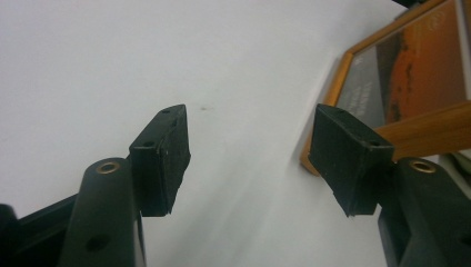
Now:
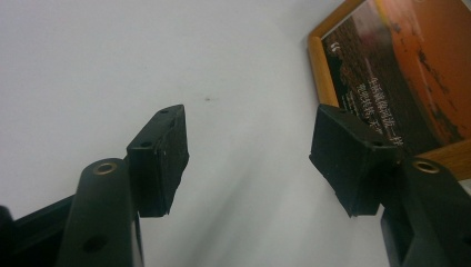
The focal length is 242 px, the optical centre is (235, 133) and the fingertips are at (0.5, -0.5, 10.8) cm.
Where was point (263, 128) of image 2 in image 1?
[257, 135]
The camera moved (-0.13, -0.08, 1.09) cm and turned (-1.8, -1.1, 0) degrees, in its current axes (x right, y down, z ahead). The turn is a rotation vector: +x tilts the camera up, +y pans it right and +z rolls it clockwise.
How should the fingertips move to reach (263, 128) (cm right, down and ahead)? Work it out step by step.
Same point in image 1: (257, 135)
Lens distortion: small
Without the rotation = (257, 135) rotated by (1.8, 1.1, 0) degrees = (262, 127)
Shift in x = 262 - 263 = -1 px, too small to triangulate
Depth: about 19.3 cm
Right of the camera = (x - centre x) * depth / focal length = (263 - 235) * 19.3 / 242 = 2.2 cm
Down from the camera = (y - centre y) * depth / focal length = (128 - 133) * 19.3 / 242 = -0.4 cm
Offset = (right, down, depth) - fingertips = (2.2, -0.4, 19.3) - (0.5, -0.5, 10.8) = (1.7, 0.1, 8.5) cm
Would closing now pinch that exact spot? no
